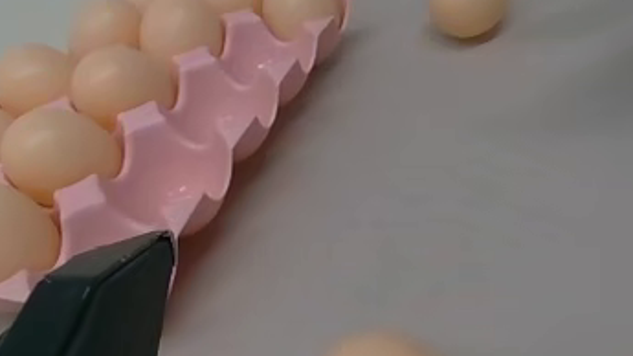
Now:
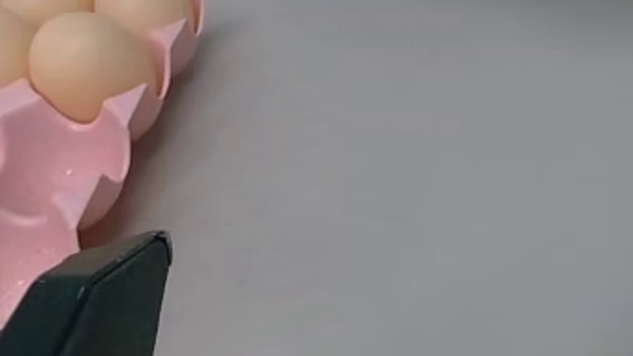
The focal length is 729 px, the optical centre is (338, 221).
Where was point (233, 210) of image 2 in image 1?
[351, 164]
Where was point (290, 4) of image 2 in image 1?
[421, 18]
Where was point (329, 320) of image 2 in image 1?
[414, 246]
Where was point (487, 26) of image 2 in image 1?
[585, 47]
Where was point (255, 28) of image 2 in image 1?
[389, 34]
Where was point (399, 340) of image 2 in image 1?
[466, 265]
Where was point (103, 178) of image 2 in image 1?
[256, 120]
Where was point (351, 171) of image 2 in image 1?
[450, 145]
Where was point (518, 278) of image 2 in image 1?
[572, 233]
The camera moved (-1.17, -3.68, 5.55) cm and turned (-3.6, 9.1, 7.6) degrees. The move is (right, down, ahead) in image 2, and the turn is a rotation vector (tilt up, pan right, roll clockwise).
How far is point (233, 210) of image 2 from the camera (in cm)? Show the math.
Same point in image 1: (351, 164)
Lens distortion: small
Without the rotation = (351, 164) rotated by (3.6, -9.1, -7.6) degrees = (224, 123)
Shift in y = 123 - 210 = -87 px
Pixels from centre = 123 - 221 = -98 px
Depth = (focal length * move down - pixels from centre * move ahead) / shift = (729 * (-3.68) - (-98) * 5.55) / (-87) = (-2682.72 - (-543.9)) / (-87) = -2138.82 / (-87) = 24.6 cm
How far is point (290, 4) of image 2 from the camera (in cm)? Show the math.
Same point in image 1: (421, 18)
Lens distortion: small
Without the rotation = (421, 18) rotated by (3.6, -9.1, -7.6) degrees = (275, -33)
Shift in y = -33 - 4 = -37 px
Pixels from centre = -33 - 221 = -254 px
Depth = (focal length * move down - pixels from centre * move ahead) / shift = (729 * (-3.68) - (-254) * 5.55) / (-37) = (-2682.72 - (-1409.7)) / (-37) = -1273.02 / (-37) = 34.4 cm
